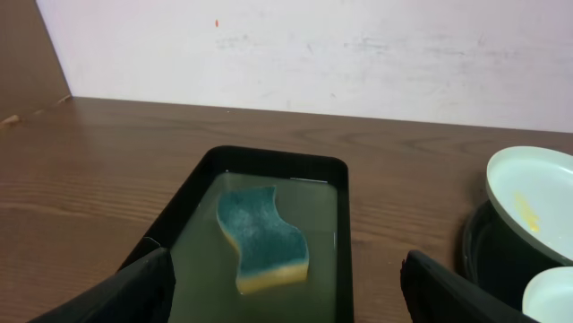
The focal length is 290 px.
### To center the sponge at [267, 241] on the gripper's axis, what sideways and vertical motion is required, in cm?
Left by 2.0 cm, down by 11.6 cm

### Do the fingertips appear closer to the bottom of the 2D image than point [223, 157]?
Yes

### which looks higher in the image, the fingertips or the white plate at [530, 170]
The white plate at [530, 170]

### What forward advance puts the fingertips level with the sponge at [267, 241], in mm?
About 142 mm

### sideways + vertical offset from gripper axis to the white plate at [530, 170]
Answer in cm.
Right by 31.8 cm, down by 10.5 cm

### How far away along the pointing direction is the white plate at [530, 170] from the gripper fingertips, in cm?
About 26.5 cm

